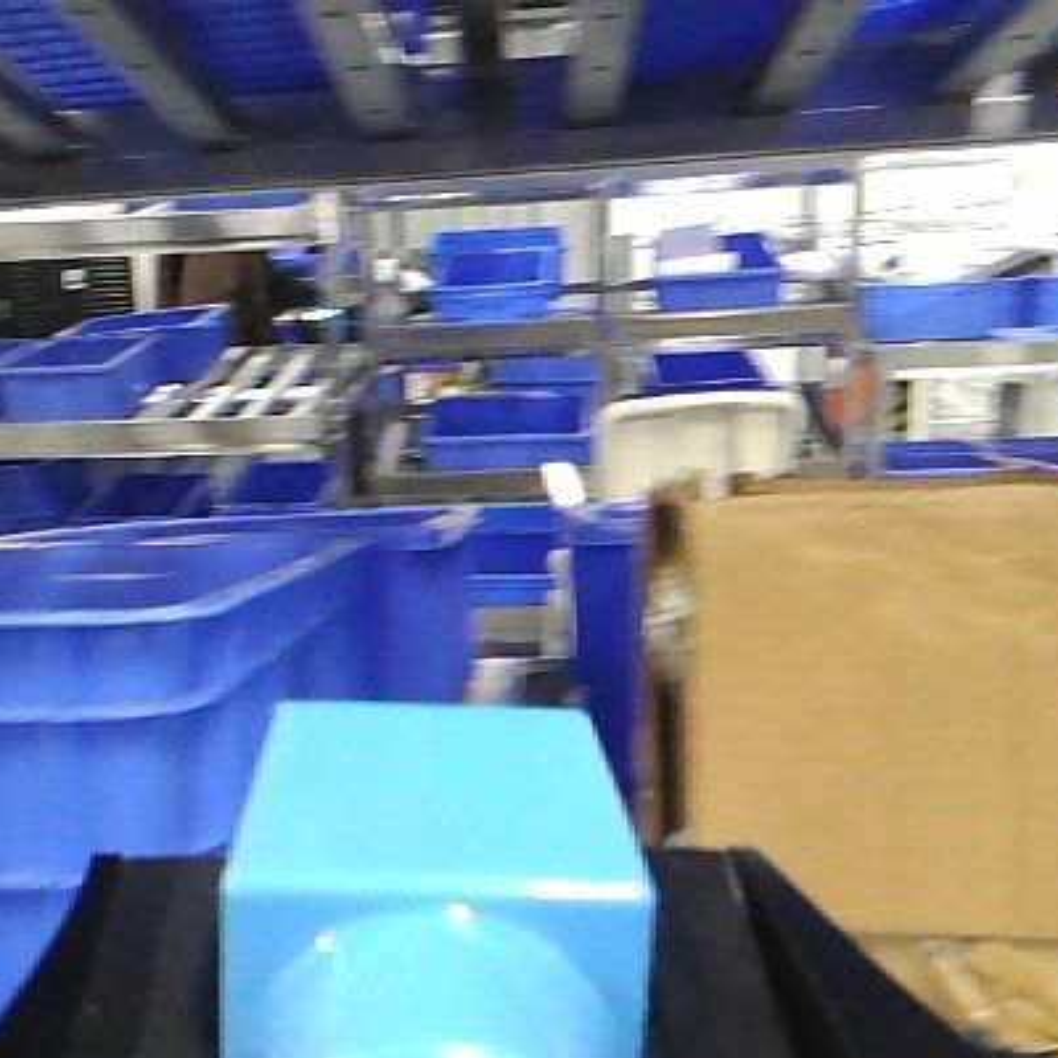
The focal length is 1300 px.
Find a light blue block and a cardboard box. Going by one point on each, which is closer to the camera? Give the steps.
Light blue block: at (440, 900), depth ≈ 9.0 cm
Cardboard box: at (977, 702), depth ≈ 43.5 cm
Depths: 9.0 < 43.5
Closer to the camera: light blue block
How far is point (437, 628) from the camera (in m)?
0.812
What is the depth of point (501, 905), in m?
0.090
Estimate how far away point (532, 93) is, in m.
0.982
